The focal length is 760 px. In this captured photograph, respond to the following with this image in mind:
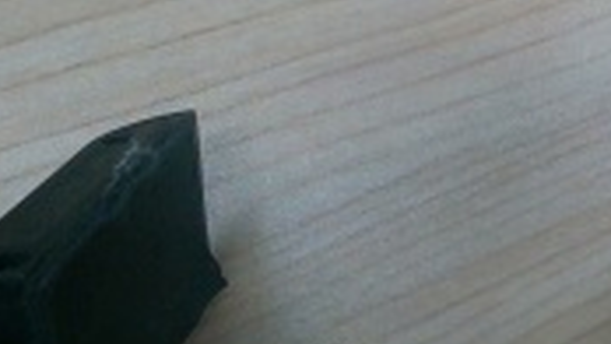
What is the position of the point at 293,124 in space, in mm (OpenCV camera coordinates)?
(-1, -7, 112)

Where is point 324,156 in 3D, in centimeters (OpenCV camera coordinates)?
(0.3, -0.2, 10.9)

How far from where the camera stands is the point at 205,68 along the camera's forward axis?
118 mm

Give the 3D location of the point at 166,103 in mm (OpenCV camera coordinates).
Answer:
(-20, -10, 116)

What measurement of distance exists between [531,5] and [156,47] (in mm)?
58

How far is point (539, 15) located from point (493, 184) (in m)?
0.03

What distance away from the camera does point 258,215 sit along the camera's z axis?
0.11m

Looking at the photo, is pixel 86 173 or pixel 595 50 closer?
pixel 86 173

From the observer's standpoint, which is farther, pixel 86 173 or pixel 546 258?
pixel 546 258

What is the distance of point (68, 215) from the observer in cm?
6.8

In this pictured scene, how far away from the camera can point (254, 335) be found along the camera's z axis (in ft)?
0.33

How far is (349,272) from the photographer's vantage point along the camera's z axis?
102 mm

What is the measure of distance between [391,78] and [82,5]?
0.05m

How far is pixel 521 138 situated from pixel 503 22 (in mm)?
20

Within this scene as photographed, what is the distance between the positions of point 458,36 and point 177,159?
0.171ft

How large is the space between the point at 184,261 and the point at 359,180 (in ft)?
0.10

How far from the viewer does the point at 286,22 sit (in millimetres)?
119

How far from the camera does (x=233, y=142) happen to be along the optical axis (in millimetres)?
112

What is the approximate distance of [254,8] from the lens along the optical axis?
0.12m

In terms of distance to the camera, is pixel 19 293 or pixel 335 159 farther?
pixel 335 159

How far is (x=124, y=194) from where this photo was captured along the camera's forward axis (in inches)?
2.87
